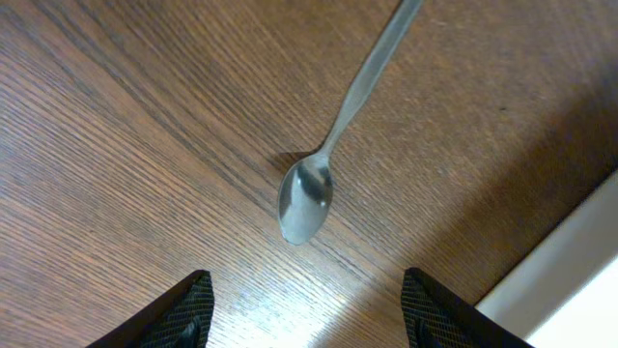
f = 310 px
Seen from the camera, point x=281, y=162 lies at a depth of 146 mm.
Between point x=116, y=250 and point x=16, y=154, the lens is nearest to point x=16, y=154.
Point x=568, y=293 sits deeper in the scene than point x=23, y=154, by 28 mm.
